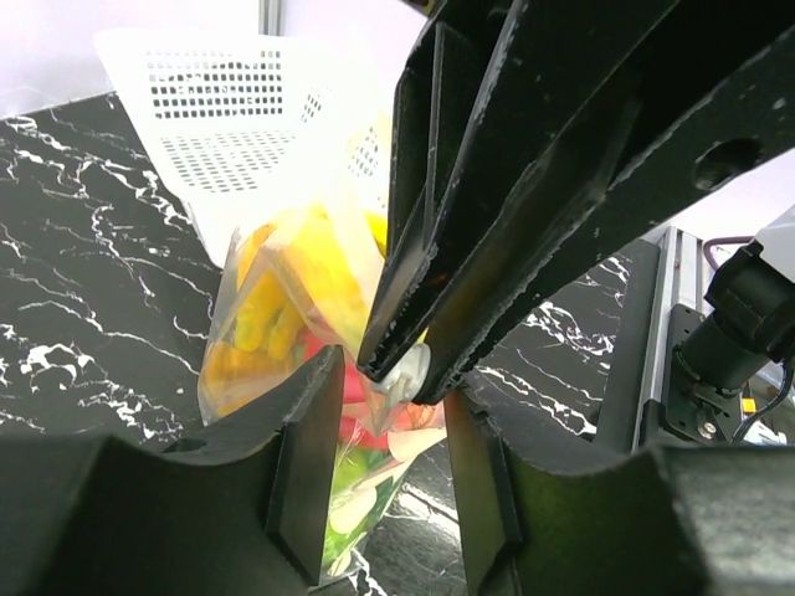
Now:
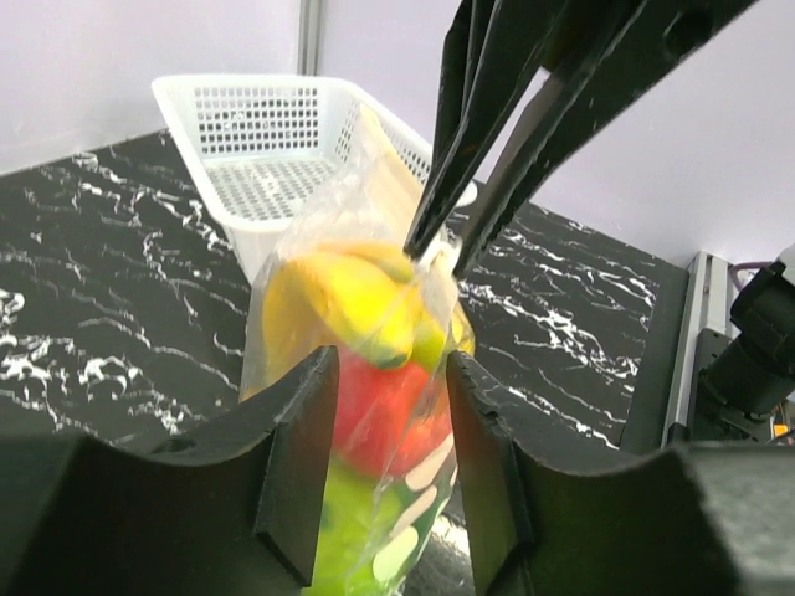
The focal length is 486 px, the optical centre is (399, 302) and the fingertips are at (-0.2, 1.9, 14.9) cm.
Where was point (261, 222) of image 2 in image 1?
[222, 195]
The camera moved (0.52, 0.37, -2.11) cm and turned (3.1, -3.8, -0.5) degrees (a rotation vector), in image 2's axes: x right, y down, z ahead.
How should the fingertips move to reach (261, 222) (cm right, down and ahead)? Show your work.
Match in image 1: (222, 195)
Lens distortion: small
Corrected for the turn = (222, 195) rotated by (-3.1, 3.8, 0.5) degrees = (260, 223)
Parallax in x = 260 - 261 = -1 px, too small to triangulate
Depth ~ 38.3 cm
Right of the camera = (x - centre x) * depth / focal length = (261 - 399) * 38.3 / 486 = -10.9 cm
Down from the camera = (y - centre y) * depth / focal length = (222 - 302) * 38.3 / 486 = -6.3 cm
Offset = (right, down, depth) - fingertips = (-10.9, -6.3, 38.3) - (-0.2, 1.9, 14.9) = (-10.7, -8.2, 23.4) cm
Between the fingers? no
